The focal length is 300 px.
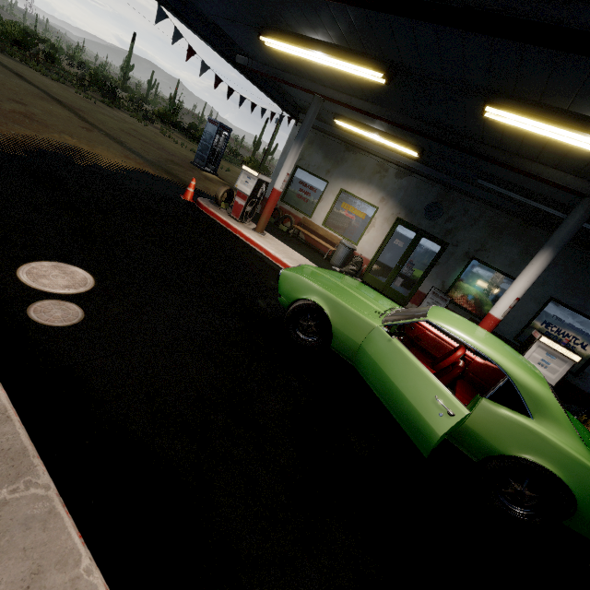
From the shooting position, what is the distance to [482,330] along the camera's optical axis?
4184 mm

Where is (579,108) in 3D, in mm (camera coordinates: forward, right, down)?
(3523, 3397, -2230)

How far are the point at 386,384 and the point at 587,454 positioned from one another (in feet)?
6.73

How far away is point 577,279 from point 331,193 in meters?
8.04

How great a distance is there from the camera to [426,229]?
9.93 m

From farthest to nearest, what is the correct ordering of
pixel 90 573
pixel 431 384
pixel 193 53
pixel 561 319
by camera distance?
pixel 561 319, pixel 193 53, pixel 431 384, pixel 90 573

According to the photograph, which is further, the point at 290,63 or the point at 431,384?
the point at 290,63

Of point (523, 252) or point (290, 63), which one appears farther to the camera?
point (523, 252)

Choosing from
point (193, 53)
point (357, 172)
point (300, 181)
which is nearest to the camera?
point (193, 53)

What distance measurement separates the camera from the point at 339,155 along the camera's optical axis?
37.0ft

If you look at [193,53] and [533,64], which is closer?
[533,64]

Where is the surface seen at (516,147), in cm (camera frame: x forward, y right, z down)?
(527, 396, -263)

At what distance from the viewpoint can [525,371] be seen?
3398 millimetres

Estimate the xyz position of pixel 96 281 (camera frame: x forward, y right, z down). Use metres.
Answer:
(3.53, -2.38, -0.16)

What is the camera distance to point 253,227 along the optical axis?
30.3 ft

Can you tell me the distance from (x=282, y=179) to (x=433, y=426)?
7261mm

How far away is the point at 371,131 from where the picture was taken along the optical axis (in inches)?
339

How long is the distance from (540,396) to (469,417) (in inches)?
30.1

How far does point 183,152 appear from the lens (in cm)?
2042

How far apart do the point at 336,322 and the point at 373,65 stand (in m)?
4.26

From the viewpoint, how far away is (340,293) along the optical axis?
14.2ft

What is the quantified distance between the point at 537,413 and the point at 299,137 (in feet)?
25.2

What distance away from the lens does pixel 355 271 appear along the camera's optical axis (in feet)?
35.5
